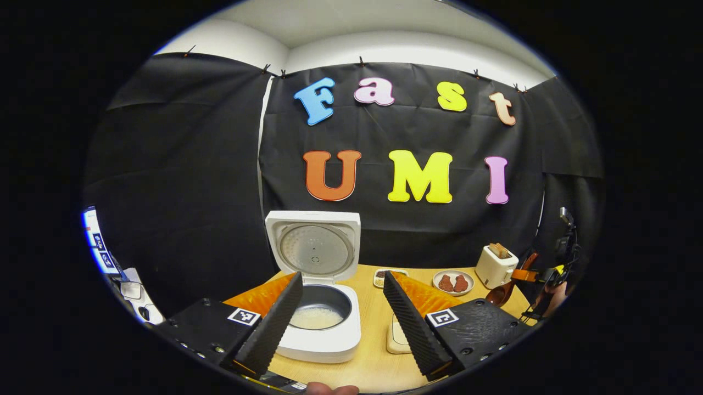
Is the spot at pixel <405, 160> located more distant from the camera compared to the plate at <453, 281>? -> yes
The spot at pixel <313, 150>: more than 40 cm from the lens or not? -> yes
